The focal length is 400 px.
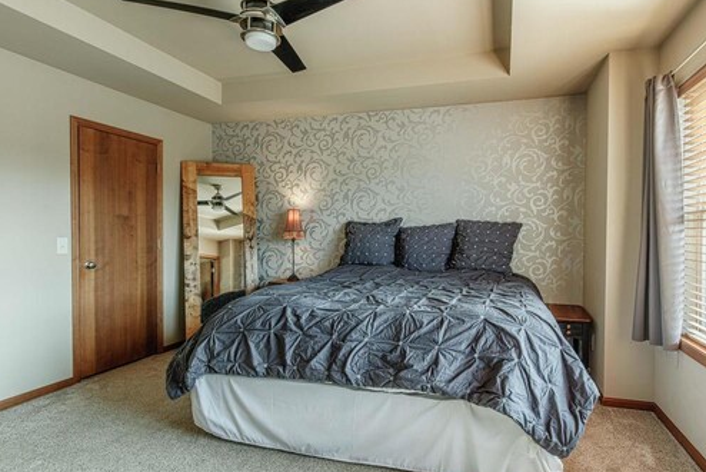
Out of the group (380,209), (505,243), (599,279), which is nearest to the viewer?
(599,279)

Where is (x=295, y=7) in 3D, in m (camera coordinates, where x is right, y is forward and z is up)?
(-0.29, 2.15, 1.18)

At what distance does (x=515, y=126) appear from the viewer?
3443mm

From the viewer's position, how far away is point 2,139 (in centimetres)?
287

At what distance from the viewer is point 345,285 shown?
8.76 ft

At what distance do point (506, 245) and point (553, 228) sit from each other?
496 millimetres

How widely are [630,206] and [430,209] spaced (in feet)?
5.40

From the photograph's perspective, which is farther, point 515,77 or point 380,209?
point 380,209

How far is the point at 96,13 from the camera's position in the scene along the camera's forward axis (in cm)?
275

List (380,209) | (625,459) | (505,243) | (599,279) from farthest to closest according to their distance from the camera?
(380,209)
(505,243)
(599,279)
(625,459)

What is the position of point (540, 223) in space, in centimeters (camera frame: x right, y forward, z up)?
(163, 336, 10)

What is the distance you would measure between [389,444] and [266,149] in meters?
3.31

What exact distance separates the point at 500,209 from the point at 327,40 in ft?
6.42

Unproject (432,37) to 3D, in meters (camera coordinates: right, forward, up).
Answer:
(0.57, 2.81, 1.38)

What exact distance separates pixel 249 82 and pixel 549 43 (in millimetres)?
2529

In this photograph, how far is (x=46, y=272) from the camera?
3.10 meters

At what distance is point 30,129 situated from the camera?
3.01 meters

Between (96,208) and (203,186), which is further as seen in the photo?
(203,186)

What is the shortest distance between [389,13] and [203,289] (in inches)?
119

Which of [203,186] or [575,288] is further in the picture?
[203,186]

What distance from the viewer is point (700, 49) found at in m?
1.90

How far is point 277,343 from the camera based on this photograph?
2025 mm

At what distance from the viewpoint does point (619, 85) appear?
250cm
